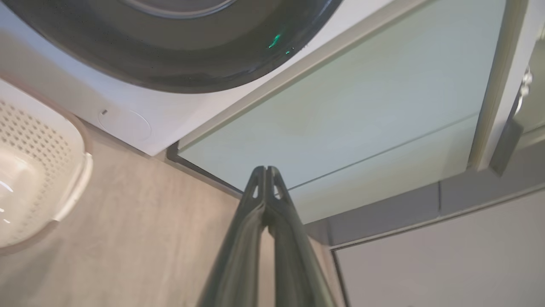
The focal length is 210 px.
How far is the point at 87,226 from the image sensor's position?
16.58 inches

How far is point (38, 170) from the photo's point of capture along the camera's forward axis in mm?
363

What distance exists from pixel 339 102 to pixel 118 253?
606mm

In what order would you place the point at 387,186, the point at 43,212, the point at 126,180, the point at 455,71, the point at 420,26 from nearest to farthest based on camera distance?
the point at 43,212
the point at 420,26
the point at 455,71
the point at 126,180
the point at 387,186

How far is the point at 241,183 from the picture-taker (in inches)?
29.88

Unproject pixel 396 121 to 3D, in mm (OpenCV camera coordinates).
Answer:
(335, -71, 560)

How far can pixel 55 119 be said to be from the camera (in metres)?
0.333

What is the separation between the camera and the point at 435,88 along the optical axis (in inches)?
18.83

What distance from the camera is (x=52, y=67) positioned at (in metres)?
0.366

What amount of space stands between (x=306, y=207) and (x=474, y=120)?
27.02 inches

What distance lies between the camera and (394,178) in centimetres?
82.0

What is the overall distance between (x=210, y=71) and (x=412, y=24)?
0.363m

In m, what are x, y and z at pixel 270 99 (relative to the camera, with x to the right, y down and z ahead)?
(-0.003, -0.107, 0.468)

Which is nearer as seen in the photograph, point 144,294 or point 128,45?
point 128,45

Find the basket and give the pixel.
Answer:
(30, 170)

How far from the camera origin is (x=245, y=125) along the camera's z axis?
525 millimetres

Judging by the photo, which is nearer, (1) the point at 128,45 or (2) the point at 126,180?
(1) the point at 128,45

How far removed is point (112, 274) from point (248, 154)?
413mm
